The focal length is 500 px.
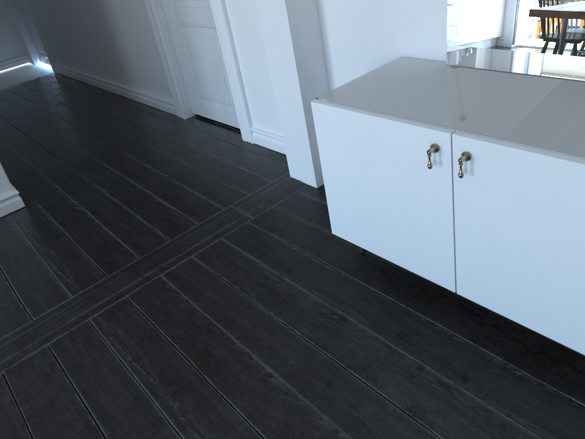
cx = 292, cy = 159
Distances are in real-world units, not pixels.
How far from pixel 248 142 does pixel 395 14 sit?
5.26 ft

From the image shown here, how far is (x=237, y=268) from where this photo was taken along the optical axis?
226 cm

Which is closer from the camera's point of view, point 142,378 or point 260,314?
point 142,378

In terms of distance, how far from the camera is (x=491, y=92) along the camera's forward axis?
7.74m

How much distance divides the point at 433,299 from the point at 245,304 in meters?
0.74

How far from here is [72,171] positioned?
11.6 ft

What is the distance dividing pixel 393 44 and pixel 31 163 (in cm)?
295

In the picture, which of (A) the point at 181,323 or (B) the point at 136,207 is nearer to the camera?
(A) the point at 181,323

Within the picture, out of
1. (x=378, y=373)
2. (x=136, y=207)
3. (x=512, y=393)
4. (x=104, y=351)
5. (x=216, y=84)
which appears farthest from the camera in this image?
(x=216, y=84)

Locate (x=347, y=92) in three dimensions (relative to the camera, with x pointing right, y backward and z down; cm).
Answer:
(74, -682, -91)

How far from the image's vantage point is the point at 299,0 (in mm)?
2369

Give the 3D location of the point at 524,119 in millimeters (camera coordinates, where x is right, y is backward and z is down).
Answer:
(3683, -7998, -631)

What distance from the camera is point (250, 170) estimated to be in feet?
10.2

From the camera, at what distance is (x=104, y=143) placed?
3925 millimetres

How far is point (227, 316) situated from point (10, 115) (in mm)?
4148

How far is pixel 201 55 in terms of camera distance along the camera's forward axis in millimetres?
3620

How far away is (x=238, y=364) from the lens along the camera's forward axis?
1778 mm

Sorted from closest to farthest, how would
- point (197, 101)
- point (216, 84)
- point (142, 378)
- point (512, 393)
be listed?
point (512, 393) → point (142, 378) → point (216, 84) → point (197, 101)

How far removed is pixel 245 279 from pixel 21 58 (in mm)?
6615

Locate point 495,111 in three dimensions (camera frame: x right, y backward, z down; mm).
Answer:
(3190, -7902, -758)

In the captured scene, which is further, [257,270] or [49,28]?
[49,28]

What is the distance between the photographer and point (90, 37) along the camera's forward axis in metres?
5.02

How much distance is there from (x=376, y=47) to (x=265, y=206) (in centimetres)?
100
